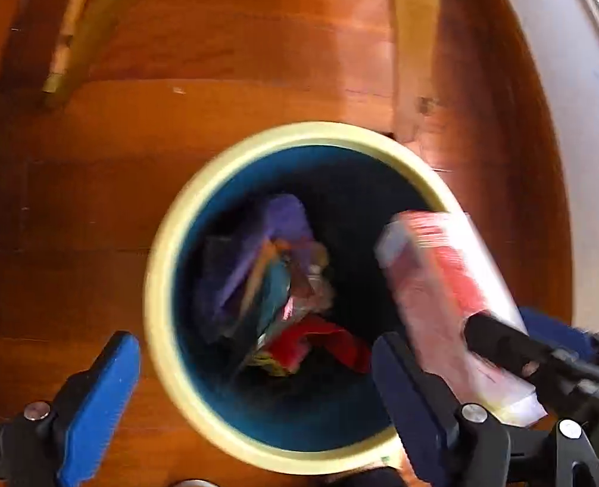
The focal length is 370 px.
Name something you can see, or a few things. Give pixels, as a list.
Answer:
- bin (293, 295)

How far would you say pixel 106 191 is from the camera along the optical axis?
1.357 feet

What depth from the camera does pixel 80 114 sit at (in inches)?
15.99

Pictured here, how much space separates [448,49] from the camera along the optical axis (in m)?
0.62

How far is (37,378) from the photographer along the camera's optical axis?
36.4 cm

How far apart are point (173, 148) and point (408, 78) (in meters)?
0.30

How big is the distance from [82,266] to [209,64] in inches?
12.85

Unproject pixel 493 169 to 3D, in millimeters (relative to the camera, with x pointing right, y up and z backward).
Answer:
(371, 136, -615)

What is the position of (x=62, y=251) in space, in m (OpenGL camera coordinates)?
(-0.294, -0.011, -0.391)

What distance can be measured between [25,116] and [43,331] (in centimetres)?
29.7

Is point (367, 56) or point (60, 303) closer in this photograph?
point (60, 303)

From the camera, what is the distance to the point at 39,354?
0.37 metres

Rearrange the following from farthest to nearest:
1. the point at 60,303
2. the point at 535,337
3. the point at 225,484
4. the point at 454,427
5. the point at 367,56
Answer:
the point at 367,56 → the point at 225,484 → the point at 60,303 → the point at 535,337 → the point at 454,427

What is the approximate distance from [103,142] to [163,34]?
189mm

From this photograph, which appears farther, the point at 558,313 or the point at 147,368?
the point at 558,313

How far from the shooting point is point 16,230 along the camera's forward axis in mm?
370

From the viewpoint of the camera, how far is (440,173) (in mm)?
571

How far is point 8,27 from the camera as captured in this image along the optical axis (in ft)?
0.81
